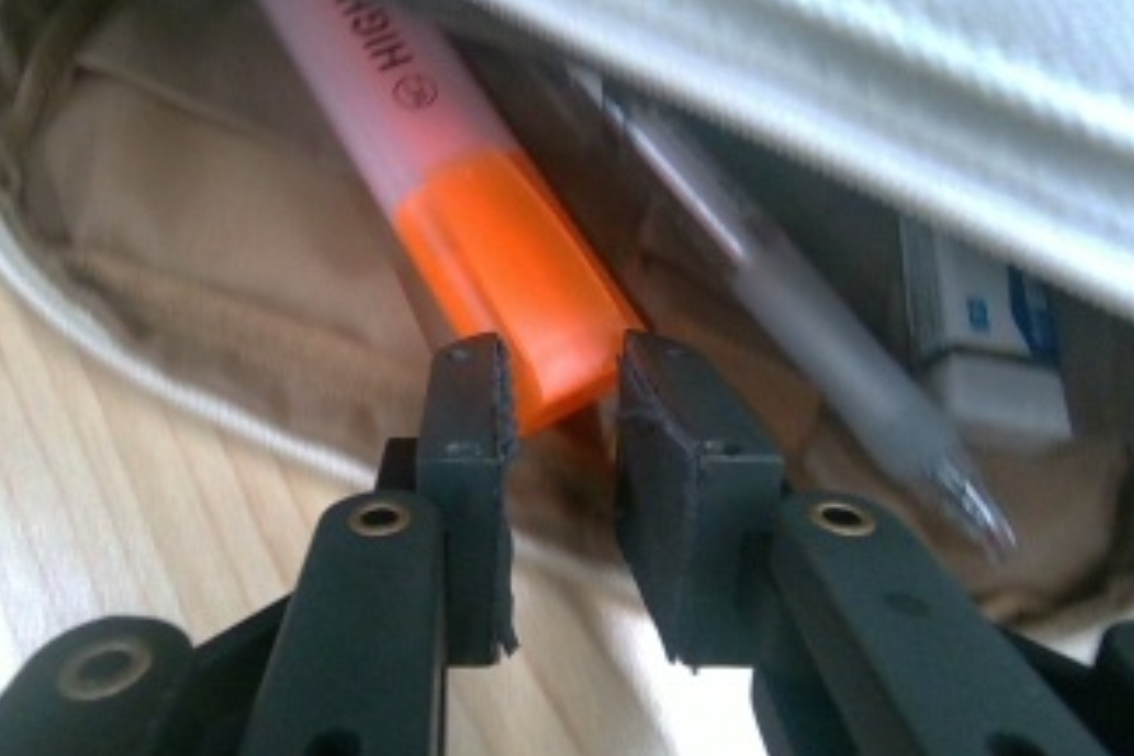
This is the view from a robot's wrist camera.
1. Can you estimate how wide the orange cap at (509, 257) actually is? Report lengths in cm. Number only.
2.0
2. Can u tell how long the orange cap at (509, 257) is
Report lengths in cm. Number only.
3.6
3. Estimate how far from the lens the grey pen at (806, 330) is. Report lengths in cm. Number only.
11.5
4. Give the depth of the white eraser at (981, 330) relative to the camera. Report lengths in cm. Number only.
11.5
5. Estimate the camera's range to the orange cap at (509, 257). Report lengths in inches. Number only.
3.8
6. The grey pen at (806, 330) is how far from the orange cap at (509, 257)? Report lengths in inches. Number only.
2.0
